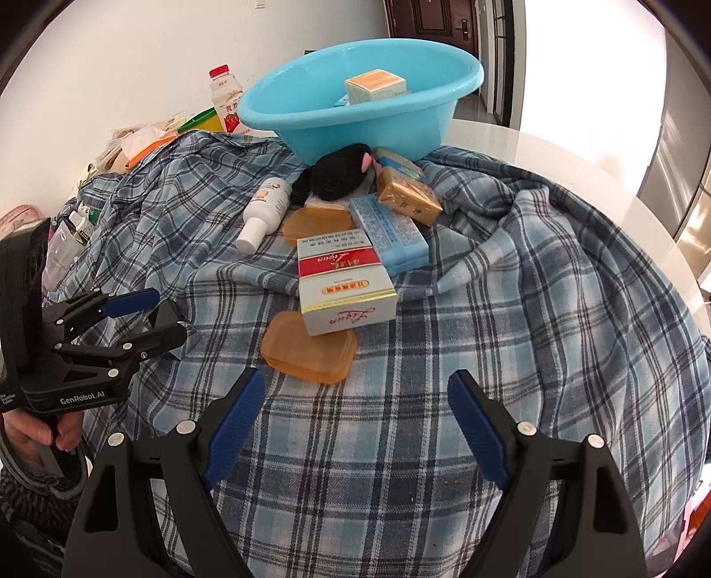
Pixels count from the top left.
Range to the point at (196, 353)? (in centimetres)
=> 19.6
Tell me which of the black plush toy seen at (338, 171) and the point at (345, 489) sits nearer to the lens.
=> point at (345, 489)
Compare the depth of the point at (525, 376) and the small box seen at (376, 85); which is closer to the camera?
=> point at (525, 376)
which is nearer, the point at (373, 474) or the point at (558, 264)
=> point at (373, 474)
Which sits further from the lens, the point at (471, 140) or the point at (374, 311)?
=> point at (471, 140)
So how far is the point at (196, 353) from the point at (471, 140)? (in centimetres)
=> 46.9
